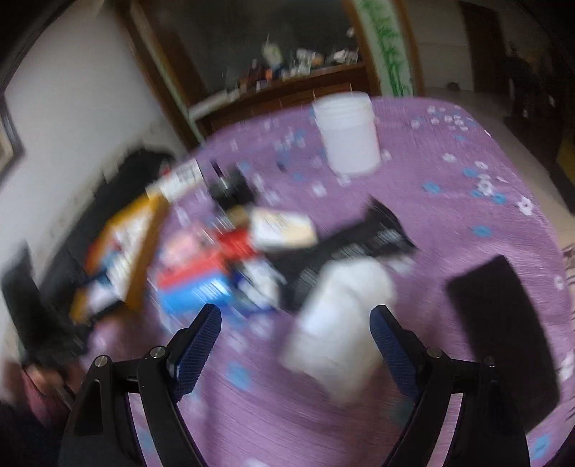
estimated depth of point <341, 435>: 110 millimeters
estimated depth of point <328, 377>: 144 millimeters
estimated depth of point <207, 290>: 187 millimeters
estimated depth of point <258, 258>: 217 millimeters
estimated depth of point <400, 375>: 69 millimeters
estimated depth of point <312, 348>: 157 millimeters
